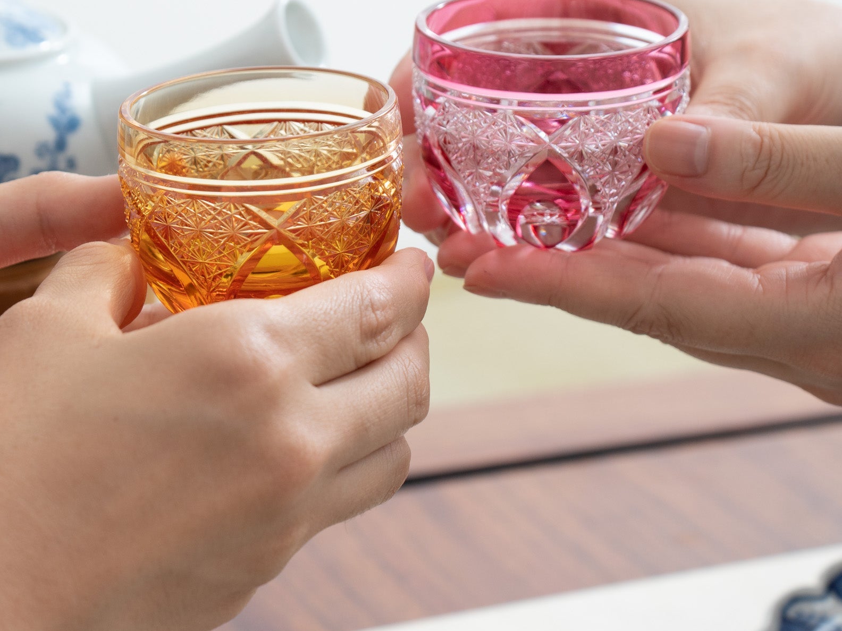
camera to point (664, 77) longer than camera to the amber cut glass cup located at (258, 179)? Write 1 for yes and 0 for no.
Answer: 1
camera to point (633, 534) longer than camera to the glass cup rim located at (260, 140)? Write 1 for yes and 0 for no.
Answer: 1
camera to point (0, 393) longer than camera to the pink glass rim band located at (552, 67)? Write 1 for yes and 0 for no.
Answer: 0
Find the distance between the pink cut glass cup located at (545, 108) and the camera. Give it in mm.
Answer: Depth: 415 mm.
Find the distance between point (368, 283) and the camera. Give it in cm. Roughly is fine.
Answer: It's about 38 cm away.
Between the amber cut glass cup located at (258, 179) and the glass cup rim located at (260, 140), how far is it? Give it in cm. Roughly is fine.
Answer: I get 1 cm.
